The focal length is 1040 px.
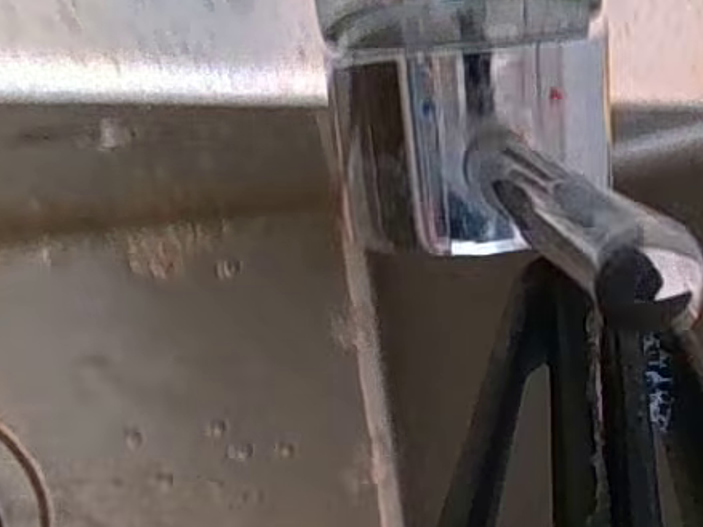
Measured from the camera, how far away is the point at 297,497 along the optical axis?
0.50 meters

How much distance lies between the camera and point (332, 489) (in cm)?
51.3

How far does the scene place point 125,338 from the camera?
444 millimetres

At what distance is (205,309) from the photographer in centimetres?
47.5

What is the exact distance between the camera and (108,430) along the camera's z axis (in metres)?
0.43

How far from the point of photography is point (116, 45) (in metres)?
0.21
